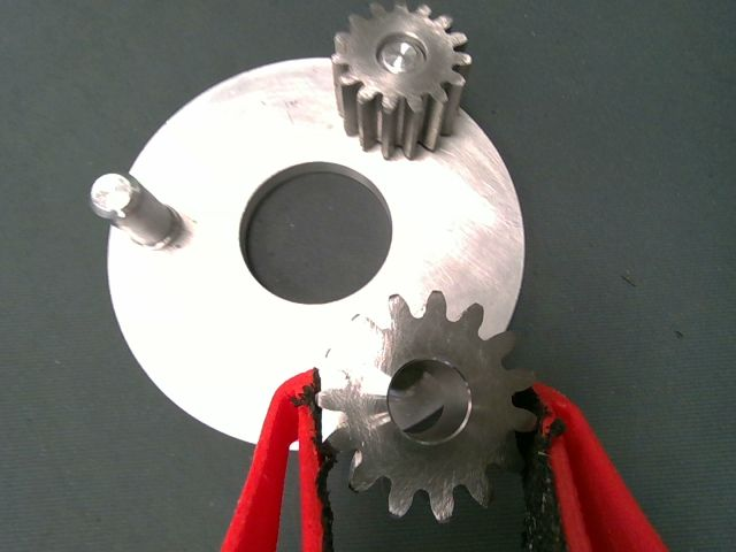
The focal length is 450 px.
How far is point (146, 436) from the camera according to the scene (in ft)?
0.44

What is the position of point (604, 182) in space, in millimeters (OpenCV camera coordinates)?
(81, -35, 157)

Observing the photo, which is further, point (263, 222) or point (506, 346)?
point (263, 222)

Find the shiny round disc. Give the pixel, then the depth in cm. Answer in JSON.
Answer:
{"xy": [207, 345], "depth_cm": 13.4}

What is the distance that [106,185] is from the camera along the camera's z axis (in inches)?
4.70

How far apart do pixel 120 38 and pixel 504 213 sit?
0.16 meters

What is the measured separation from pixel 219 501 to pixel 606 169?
16.7 cm

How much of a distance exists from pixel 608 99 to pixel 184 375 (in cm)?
17.6

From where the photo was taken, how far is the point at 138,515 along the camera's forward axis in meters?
0.13

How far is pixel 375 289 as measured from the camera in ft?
0.46

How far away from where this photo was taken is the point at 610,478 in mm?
68

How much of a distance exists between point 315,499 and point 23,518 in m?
0.12

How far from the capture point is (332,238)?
0.495 feet

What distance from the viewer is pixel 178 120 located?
15.2 centimetres

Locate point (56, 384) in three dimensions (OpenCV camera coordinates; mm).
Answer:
(-99, 32, 137)

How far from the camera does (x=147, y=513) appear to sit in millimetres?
128

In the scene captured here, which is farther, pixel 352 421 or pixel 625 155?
pixel 625 155

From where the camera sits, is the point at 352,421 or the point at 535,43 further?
the point at 535,43
